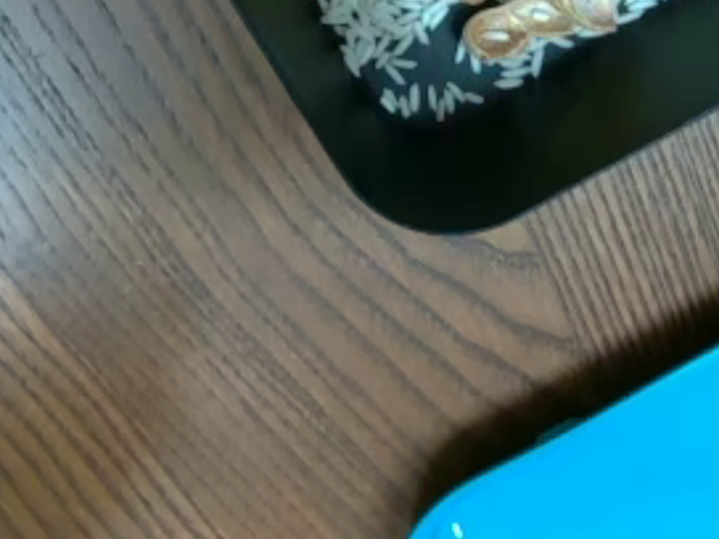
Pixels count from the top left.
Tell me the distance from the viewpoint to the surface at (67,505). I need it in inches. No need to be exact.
Its depth is about 10 in.

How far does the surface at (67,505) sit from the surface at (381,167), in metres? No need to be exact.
Just about 0.14 m.

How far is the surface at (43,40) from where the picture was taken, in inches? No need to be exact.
Maybe 7 in.

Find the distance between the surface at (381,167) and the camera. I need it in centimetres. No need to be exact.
Estimated at 19 cm.

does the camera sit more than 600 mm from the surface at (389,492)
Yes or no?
no

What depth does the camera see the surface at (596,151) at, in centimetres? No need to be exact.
Its depth is about 17 cm.

